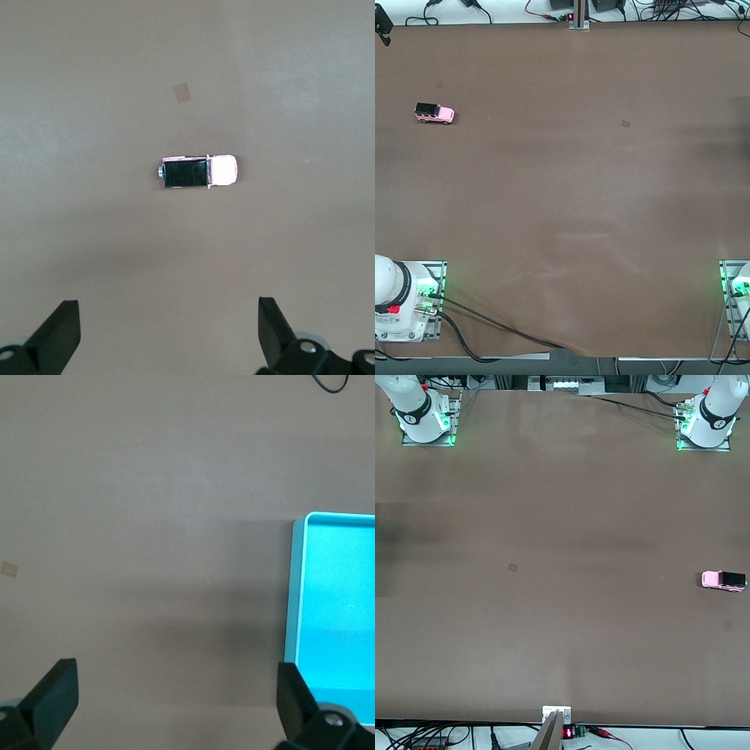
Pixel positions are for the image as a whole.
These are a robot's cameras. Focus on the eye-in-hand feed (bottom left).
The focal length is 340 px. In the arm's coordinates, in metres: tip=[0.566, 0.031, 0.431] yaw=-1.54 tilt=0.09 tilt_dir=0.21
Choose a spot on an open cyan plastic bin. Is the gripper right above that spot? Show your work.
Open cyan plastic bin: at (293, 599)
Spot straight below the gripper: (198, 573)
Error right in the image ≈ 0.155 m
Error up in the image ≈ -0.040 m
Image right, in the arm's axes = (cos(yaw), sin(yaw)) = (cos(-1.54), sin(-1.54)) = (0.031, -1.000)
Image up, in the arm's axes = (-sin(yaw), cos(yaw)) = (1.000, 0.031)
Move = error right * image right + error up * image up = 0.155 * (0.031, -1.000) + (-0.040) * (1.000, 0.031) = (-0.035, -0.156) m
Goal = tip + move = (0.566, 0.031) + (-0.035, -0.156) = (0.531, -0.125) m
Length of the move = sqrt((-0.035)^2 + (-0.156)^2) = 0.160 m
Lined up (within 0.02 m)? 0.160 >= 0.02, so no
